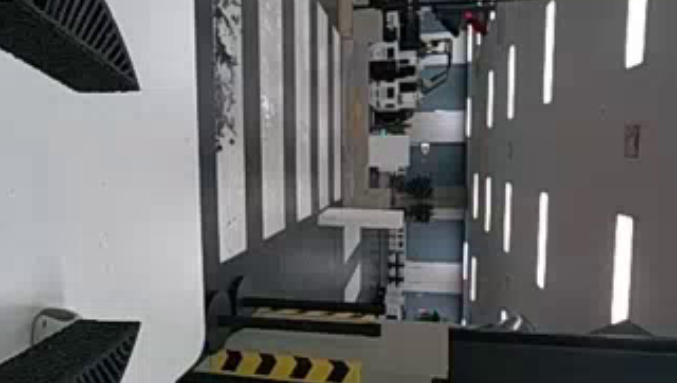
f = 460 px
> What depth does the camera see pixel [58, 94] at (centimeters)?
around 39.2 cm
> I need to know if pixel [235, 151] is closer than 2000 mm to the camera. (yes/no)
no
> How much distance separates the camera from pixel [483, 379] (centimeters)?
around 147.2 cm
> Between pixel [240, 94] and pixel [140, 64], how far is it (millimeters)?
around 2329 mm
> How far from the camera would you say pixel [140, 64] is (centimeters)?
around 51.6 cm
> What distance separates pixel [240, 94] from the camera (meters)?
around 2.771 m
